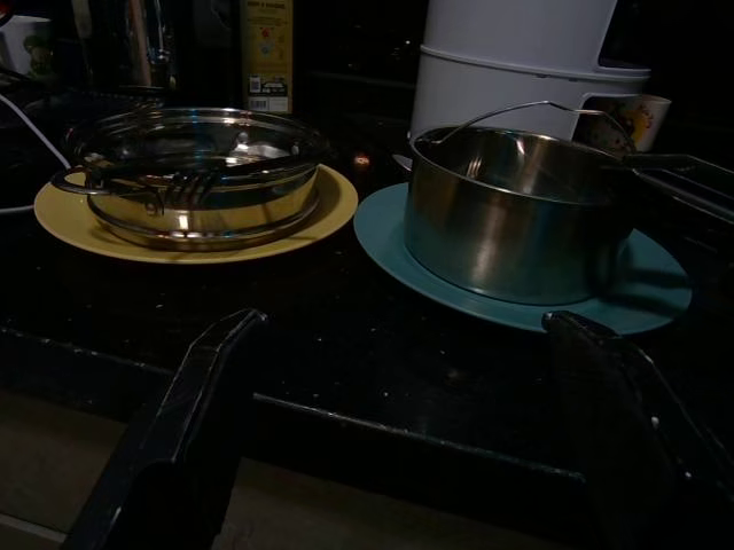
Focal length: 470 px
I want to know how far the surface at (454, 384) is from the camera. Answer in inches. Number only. 8.5
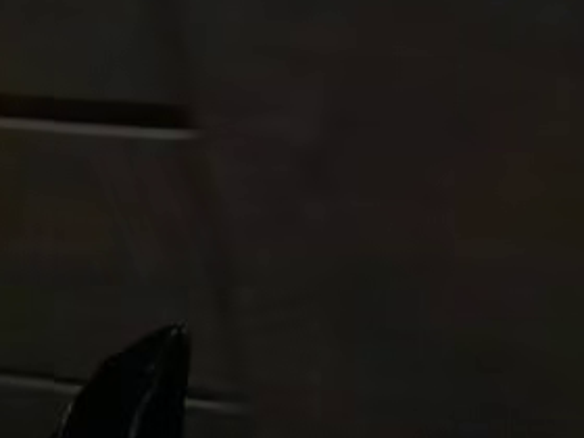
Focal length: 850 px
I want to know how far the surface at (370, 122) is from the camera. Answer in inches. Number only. 12.6
